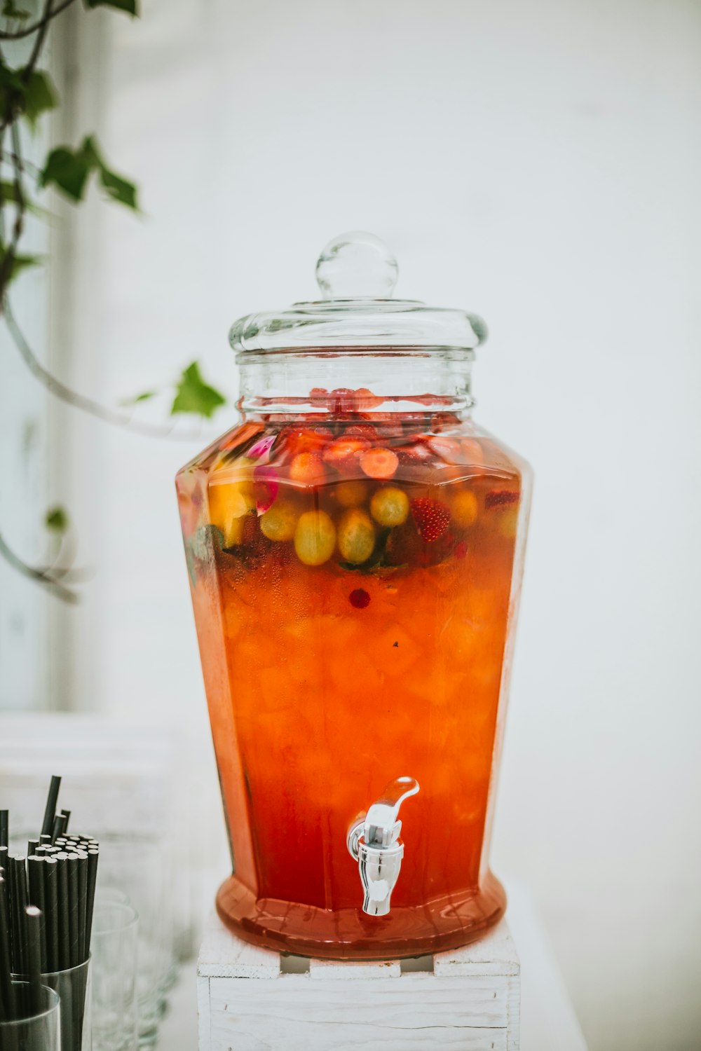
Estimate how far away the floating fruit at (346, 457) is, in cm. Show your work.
Endpoints: (355, 438), (341, 475)
Physical span ≈ 2.8 cm
Apparent span = sqrt((355 - 341)^2 + (475 - 438)^2) = 40 px
Focal length ≈ 890 px
Depth = focal length * physical span / apparent span = 890 * 2.8 / 40 = 62.3 cm
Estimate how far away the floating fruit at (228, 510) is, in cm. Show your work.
Endpoints: (231, 482), (231, 547)
Physical span ≈ 4.7 cm
Apparent span = 547 - 482 = 65 px
Depth = focal length * physical span / apparent span = 890 * 4.7 / 65 = 64.4 cm
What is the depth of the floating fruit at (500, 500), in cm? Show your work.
Endpoints: (484, 500), (518, 499)
Physical span ≈ 2.5 cm
Apparent span = sqrt((518 - 484)^2 + (500 - 499)^2) = 34 px
Depth = focal length * physical span / apparent span = 890 * 2.5 / 34 = 65.4 cm
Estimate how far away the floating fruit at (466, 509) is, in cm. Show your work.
Endpoints: (464, 490), (464, 528)
Physical span ≈ 2.7 cm
Apparent span = 528 - 490 = 38 px
Depth = focal length * physical span / apparent span = 890 * 2.7 / 38 = 63.2 cm
